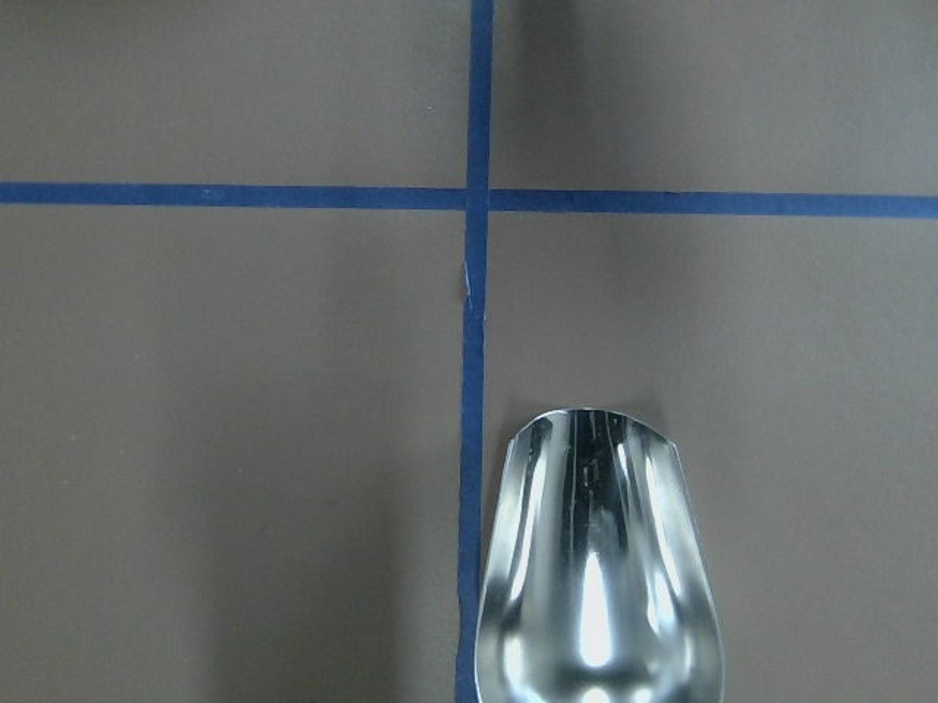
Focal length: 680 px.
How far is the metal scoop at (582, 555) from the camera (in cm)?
29.2
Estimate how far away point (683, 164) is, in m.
0.31
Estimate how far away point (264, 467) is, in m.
0.31
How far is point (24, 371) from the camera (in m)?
0.31
